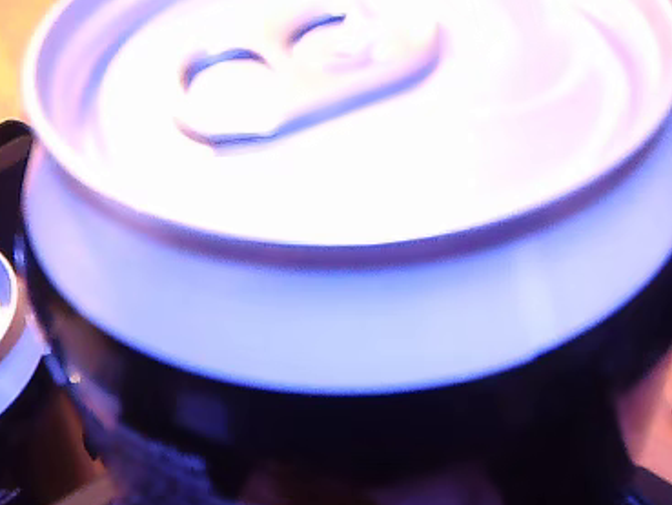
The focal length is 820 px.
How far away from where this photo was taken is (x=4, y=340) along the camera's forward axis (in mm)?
156

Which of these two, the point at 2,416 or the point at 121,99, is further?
the point at 2,416

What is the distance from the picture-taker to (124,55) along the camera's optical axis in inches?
2.85

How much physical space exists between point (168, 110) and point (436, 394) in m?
0.031

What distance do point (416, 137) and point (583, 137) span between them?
12mm

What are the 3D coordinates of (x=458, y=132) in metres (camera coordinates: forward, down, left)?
(0.060, -0.009, -0.009)

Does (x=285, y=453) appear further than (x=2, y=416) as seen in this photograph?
No

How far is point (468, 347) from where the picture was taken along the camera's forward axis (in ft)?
0.181

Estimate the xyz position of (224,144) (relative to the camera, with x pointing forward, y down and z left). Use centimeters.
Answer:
(6.2, -0.8, 0.8)

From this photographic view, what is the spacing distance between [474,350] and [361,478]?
13 mm

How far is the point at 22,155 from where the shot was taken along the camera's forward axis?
227mm

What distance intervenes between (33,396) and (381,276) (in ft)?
0.407

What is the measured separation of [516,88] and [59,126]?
35 mm

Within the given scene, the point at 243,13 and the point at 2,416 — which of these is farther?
the point at 2,416

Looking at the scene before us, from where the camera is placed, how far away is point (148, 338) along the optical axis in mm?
57

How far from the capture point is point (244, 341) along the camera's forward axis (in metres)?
0.055

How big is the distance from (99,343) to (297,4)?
0.118 feet

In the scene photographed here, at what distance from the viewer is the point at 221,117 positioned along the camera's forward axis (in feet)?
0.209

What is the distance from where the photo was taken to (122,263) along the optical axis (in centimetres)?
5.8

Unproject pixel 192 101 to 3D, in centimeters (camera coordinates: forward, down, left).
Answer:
(6.7, -1.2, 1.1)

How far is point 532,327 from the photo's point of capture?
0.056 m
